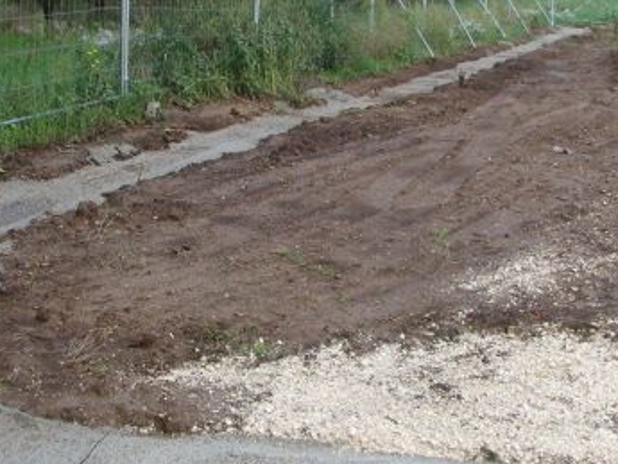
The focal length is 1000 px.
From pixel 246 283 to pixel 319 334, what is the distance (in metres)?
0.77

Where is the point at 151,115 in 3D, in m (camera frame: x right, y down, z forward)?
(-1.57, -1.16, 9.89)

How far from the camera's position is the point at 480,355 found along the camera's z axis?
491 centimetres

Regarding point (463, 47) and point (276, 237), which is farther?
point (463, 47)

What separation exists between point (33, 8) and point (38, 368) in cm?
475

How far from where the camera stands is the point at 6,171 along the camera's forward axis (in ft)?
25.2

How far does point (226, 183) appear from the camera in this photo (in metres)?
7.94

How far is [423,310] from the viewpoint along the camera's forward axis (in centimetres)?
544

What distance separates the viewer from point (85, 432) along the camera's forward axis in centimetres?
399

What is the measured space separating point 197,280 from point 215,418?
1.63m

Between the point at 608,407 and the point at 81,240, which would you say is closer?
the point at 608,407

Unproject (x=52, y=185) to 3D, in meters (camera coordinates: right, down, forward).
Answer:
(-1.94, -0.35, 7.54)

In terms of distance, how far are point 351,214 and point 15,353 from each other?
3.14 meters

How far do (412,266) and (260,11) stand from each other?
701cm

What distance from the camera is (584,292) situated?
5.81 metres

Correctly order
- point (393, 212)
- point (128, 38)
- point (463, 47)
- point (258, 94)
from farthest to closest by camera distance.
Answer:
point (463, 47)
point (258, 94)
point (128, 38)
point (393, 212)

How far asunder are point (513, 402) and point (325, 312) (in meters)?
1.24

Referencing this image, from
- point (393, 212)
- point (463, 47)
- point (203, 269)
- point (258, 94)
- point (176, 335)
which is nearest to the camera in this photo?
point (176, 335)

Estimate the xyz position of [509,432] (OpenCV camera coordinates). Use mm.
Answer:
(811, 810, 4154)

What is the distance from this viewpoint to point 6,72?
837 centimetres

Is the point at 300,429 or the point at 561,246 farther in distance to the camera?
the point at 561,246

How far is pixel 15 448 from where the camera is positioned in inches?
150

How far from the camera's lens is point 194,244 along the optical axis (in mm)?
6352
